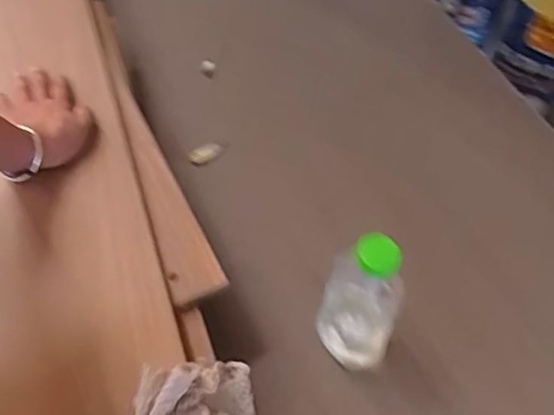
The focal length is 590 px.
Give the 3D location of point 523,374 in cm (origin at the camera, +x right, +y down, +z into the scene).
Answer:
(31.3, 21.3, 75.1)

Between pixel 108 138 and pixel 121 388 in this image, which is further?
pixel 108 138

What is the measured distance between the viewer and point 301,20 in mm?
1123

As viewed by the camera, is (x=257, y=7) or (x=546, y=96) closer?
(x=257, y=7)

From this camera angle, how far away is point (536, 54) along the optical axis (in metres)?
1.395

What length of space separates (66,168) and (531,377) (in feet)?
2.074

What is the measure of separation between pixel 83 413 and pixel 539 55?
1.284m

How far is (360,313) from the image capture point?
2.145 ft

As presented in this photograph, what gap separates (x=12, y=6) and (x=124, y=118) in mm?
457

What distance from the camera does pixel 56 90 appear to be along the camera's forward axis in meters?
0.721

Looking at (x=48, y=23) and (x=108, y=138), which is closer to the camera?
(x=108, y=138)

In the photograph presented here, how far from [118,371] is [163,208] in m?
0.186

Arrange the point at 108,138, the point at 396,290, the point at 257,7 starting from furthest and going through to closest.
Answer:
the point at 257,7, the point at 108,138, the point at 396,290

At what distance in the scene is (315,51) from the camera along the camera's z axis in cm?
114.4

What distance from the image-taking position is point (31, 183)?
676mm

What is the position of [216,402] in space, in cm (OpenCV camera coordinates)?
(-5.7, 18.3, 54.7)

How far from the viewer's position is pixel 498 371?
0.759m

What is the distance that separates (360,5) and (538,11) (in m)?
0.532

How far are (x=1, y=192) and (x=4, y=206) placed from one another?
1.7 centimetres

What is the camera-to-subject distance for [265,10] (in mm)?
1142

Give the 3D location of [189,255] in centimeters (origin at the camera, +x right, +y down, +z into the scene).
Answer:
(-9.6, 5.3, 64.1)

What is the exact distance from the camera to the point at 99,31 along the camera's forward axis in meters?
0.839

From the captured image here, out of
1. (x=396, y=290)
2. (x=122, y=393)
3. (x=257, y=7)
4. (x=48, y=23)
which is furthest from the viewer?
(x=257, y=7)
